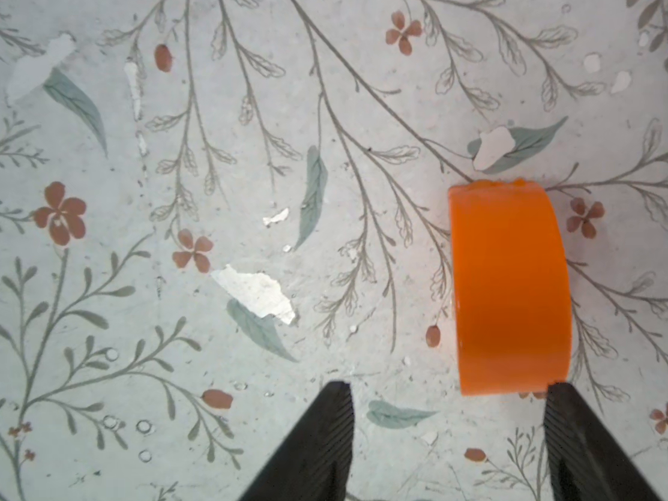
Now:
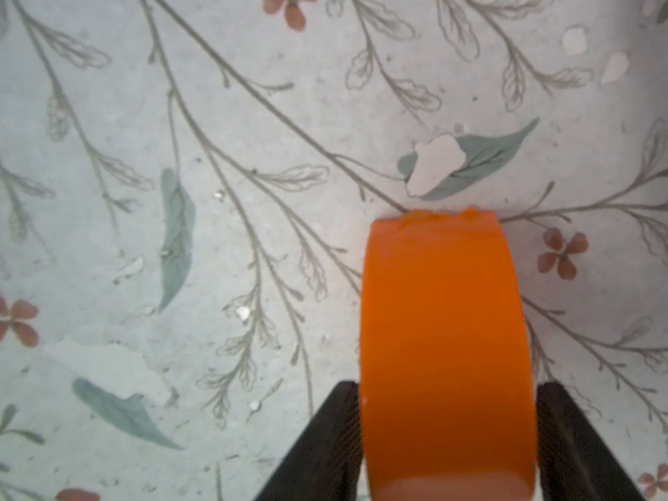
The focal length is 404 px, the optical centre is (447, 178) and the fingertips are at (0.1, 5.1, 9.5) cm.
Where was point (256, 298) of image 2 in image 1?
[362, 242]
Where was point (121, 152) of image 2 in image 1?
[284, 134]
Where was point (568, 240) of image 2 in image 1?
[589, 207]
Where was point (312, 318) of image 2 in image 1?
[401, 260]
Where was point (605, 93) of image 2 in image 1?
[614, 100]
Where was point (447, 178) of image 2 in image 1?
[501, 158]
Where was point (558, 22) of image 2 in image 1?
[580, 50]
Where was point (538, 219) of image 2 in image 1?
[566, 190]
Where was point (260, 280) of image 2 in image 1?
[366, 229]
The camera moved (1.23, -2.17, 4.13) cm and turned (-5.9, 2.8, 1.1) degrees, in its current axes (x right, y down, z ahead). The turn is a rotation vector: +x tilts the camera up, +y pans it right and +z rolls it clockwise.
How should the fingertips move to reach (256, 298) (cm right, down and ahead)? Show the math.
Match in image 1: (362, 242)
Lens distortion: small
Without the rotation = (362, 242) rotated by (5.9, -2.8, -1.1) degrees = (343, 202)
Shift in y = 202 - 298 = -96 px
Pixels from centre = 202 - 178 = 24 px
Depth = (focal length · move down - pixels from centre · move ahead) / shift = (404 · (-2.17) - 24 · 4.13) / (-96) = (-876.68 - 99.12) / (-96) = -975.8 / (-96) = 10.2 cm
Right of the camera ≈ -4.8 cm
Down from the camera ≈ 2.8 cm
Offset = (right, down, depth) - fingertips = (-4.8, 2.8, 10.2) - (0.1, 5.1, 9.5) = (-4.9, -2.3, 0.7) cm
Is that point where the fingertips would close? no
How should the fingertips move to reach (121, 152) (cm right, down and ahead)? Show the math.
Match in image 1: (284, 134)
Lens distortion: small
Without the rotation = (284, 134) rotated by (5.9, -2.8, -1.1) degrees = (256, 93)
Shift in x = 256 - 121 = 135 px
Pixels from centre = 256 - 447 = -191 px
Depth = (focal length · move right - pixels from centre · move ahead) / shift = (404 · 1.23 - (-191) · 4.13) / 135 = (496.92 - (-788.83)) / 135 = 1285.75 / 135 = 9.5 cm
Right of the camera = (x - centre x) · depth / focal length = (121 - 447) · 9.5 / 404 = -7.7 cm
Down from the camera = (y - centre y) · depth / focal length = (152 - 178) · 9.5 / 404 = -0.6 cm
Offset = (right, down, depth) - fingertips = (-7.7, -0.6, 9.5) - (0.1, 5.1, 9.5) = (-7.8, -5.7, 0.0) cm
Is that point where the fingertips would close? no
